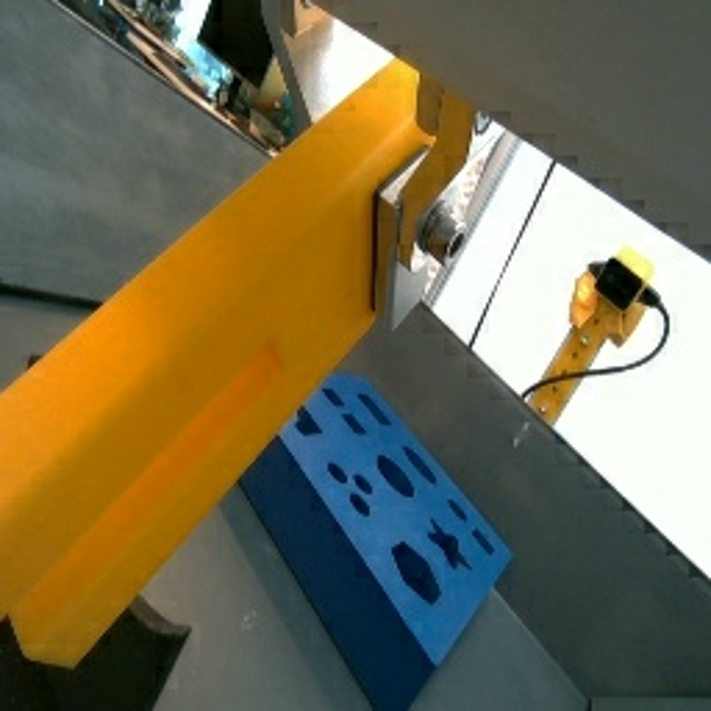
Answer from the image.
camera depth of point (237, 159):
58.2 cm
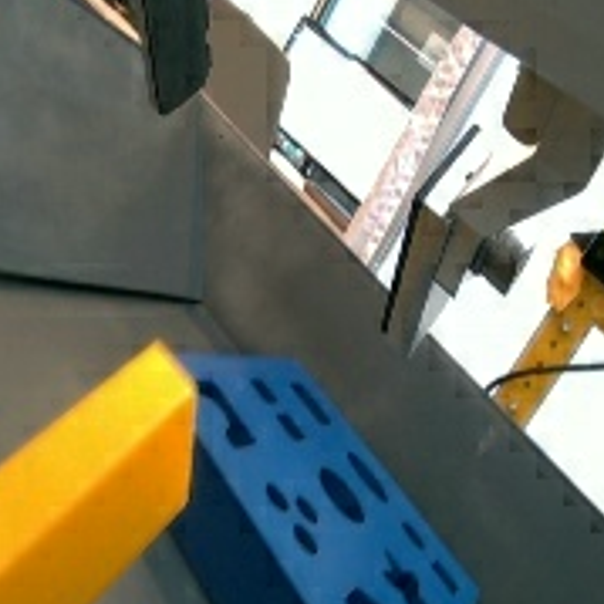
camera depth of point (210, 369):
39.8 cm
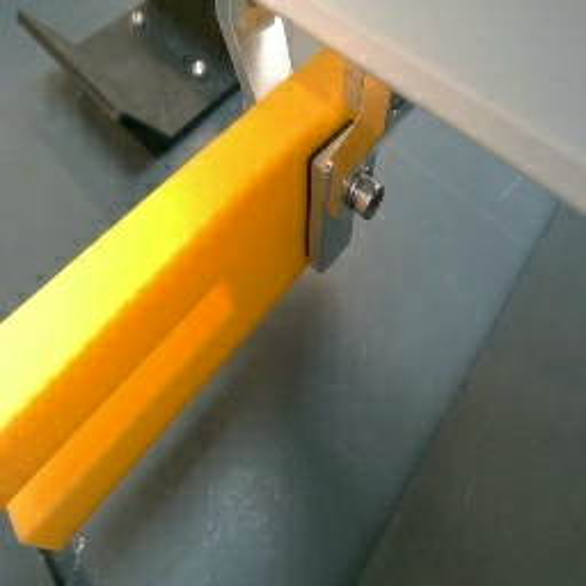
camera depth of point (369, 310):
19.1 cm
